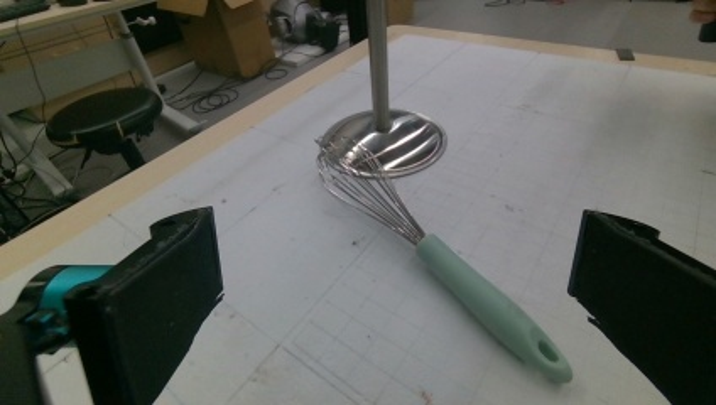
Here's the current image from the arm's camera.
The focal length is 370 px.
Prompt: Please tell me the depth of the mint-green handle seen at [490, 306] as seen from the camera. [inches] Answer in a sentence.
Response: The mint-green handle seen at [490, 306] lies at roughly 9.5 in from the camera.

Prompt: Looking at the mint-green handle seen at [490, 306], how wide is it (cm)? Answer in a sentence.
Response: For the mint-green handle seen at [490, 306], the width is 2.4 cm.

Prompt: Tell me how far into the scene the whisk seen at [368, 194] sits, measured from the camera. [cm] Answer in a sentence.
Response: The whisk seen at [368, 194] sits 36.9 cm from the camera.

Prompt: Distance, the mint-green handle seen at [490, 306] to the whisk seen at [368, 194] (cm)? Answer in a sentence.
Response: The vector from the mint-green handle seen at [490, 306] to the whisk seen at [368, 194] has a length of 16.7 cm.

